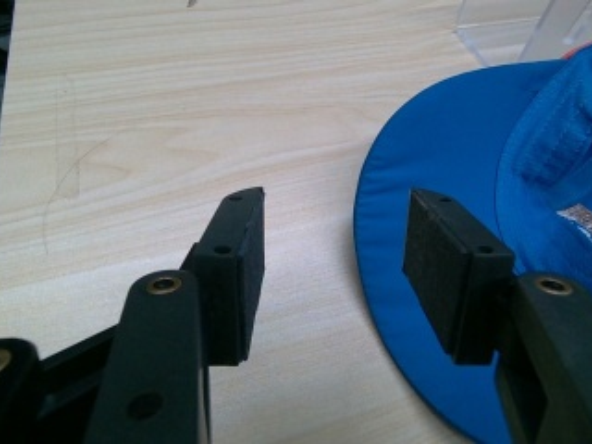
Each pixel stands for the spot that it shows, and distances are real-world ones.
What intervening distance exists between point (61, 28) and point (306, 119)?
167 mm

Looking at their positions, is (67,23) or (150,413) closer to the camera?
(150,413)

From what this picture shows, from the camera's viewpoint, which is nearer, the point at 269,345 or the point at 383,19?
the point at 269,345

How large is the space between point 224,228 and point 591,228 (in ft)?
0.582

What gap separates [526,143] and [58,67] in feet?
0.827

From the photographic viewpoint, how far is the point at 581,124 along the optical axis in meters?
0.168

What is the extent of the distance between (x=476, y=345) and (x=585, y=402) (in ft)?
0.116

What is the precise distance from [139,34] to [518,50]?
0.809ft

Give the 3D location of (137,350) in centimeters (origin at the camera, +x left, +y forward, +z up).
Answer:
(2.3, 5.9, -1.9)

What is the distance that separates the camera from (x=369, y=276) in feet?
0.523

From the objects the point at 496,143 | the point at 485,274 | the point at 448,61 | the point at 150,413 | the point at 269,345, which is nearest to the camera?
the point at 150,413

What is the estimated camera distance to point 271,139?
0.209 m

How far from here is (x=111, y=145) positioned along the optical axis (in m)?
0.202

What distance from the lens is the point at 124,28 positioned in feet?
0.840

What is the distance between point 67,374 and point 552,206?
20.2cm

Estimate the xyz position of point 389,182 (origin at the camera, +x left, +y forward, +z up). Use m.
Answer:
(-0.038, 0.164, 0.016)

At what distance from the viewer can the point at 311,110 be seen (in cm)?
22.3

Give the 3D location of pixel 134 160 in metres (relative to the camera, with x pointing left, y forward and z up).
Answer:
(0.078, 0.198, 0.030)

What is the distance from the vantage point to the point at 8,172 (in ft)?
0.626

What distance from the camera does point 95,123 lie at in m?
0.210

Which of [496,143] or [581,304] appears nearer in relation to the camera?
[581,304]

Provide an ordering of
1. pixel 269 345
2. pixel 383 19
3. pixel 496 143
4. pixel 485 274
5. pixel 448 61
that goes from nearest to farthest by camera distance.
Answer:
pixel 485 274
pixel 269 345
pixel 496 143
pixel 448 61
pixel 383 19

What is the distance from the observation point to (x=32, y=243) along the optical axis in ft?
0.560
